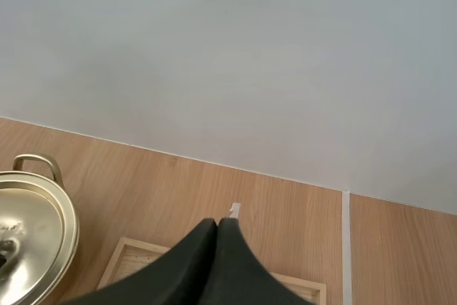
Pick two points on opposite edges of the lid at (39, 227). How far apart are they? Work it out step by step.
Actual size ≈ 16.2 cm
Opposite edges: (39, 154), (39, 303)
Size in pixels = 303 - 154 = 149 px
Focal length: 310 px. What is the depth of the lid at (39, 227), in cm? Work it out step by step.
Distance = focal length · actual size / size in pixels = 310 · 16.2 / 149 = 33.7 cm
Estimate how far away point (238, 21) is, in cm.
28.7
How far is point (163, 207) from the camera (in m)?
0.433
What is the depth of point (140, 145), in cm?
48.6
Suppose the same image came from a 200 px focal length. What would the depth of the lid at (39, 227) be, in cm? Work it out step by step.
Distance = focal length · actual size / size in pixels = 200 · 16.2 / 149 = 21.7 cm
